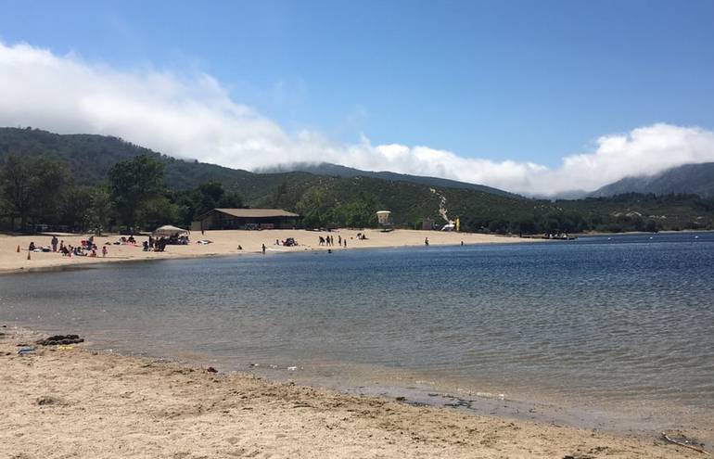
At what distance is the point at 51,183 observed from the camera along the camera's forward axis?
7512 centimetres

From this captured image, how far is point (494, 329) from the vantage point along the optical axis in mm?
18531

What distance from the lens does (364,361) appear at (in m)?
14.4

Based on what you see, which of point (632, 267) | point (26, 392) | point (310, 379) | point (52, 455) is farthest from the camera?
point (632, 267)

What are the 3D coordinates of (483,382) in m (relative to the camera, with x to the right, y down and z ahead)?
(2.44, 2.95, 12.14)

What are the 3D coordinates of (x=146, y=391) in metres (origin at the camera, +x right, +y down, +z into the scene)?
(-3.51, 2.70, 10.47)

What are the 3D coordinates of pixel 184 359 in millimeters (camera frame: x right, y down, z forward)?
(-3951, 2966, 14383)

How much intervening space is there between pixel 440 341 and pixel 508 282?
70.2 feet

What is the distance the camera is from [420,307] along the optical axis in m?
24.7

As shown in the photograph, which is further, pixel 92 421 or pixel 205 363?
pixel 205 363

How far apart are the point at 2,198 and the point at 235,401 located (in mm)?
73252

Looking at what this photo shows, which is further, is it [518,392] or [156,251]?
[156,251]

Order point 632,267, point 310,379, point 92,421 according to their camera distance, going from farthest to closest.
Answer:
point 632,267 → point 310,379 → point 92,421

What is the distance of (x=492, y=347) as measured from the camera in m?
15.7

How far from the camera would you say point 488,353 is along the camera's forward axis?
14922 mm

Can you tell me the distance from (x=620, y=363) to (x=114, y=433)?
10.5 m

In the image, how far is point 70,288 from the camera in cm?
3219

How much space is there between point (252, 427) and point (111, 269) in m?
43.4

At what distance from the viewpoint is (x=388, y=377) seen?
12.6 m

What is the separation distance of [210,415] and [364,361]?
5.84 metres

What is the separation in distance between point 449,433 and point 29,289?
29172mm

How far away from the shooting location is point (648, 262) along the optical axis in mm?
57250

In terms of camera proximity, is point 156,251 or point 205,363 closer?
point 205,363
